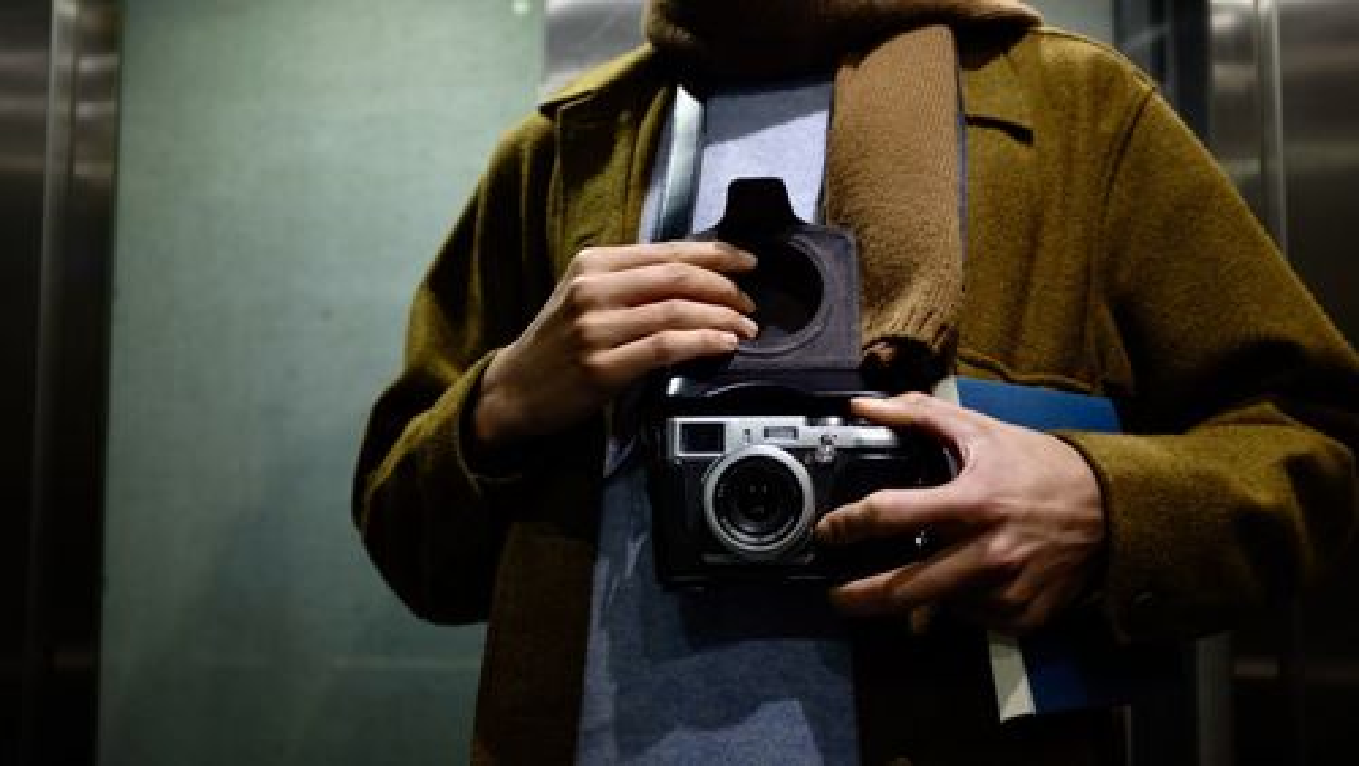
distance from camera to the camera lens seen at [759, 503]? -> 92.2 cm.
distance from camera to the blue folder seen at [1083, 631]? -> 94.2 cm.
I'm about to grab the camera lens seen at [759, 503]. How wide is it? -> 5.3 cm.
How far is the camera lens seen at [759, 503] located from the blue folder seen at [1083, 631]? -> 17.7 cm.
